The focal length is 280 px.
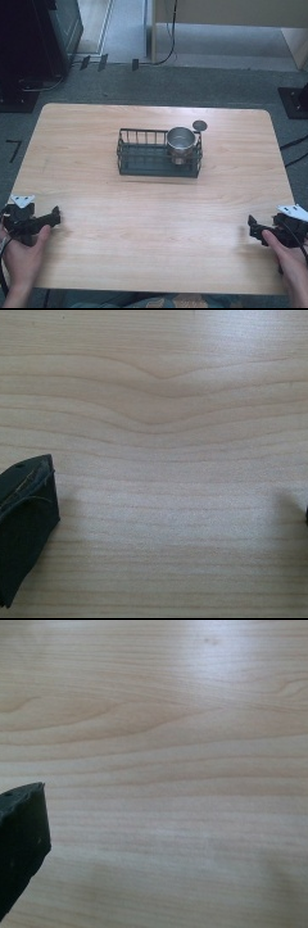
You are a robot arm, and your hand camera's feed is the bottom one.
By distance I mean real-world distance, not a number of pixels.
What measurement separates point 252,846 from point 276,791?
30 mm

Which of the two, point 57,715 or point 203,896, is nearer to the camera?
point 203,896

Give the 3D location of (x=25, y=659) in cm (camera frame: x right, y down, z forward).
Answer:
(-8.7, -7.8, 19.1)

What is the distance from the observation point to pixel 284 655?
17.6cm

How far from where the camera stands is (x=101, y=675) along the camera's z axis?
6.94 inches

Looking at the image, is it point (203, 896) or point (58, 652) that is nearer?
point (203, 896)

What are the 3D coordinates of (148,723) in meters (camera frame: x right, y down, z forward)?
(-0.003, -0.028, 0.154)

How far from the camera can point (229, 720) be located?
15.1 centimetres

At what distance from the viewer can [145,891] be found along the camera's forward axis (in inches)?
4.33

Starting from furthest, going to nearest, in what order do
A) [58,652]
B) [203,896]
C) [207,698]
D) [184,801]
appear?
1. [58,652]
2. [207,698]
3. [184,801]
4. [203,896]

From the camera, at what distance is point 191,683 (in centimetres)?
16.8

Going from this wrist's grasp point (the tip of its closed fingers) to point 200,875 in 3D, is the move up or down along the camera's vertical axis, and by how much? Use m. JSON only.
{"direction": "down", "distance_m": 0.034}

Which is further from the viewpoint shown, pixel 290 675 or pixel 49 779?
pixel 290 675

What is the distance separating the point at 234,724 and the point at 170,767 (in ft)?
0.143

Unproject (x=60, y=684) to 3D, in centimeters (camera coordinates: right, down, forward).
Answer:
(-5.8, -5.6, 17.5)

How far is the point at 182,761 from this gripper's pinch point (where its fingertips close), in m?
0.030

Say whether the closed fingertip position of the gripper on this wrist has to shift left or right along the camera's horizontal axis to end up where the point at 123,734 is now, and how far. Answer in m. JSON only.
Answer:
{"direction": "left", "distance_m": 0.028}

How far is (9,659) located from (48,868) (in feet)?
0.491

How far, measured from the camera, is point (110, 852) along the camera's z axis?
11.9 centimetres

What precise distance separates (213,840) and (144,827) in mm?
30

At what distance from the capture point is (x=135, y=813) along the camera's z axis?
5.00 inches

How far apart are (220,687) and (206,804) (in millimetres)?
77

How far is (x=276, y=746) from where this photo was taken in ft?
0.459

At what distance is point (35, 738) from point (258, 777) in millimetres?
118

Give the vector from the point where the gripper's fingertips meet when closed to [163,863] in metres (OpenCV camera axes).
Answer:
(-0.008, 0.030, 0.003)

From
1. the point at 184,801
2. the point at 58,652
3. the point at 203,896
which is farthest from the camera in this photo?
the point at 58,652

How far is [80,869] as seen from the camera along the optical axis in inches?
4.57
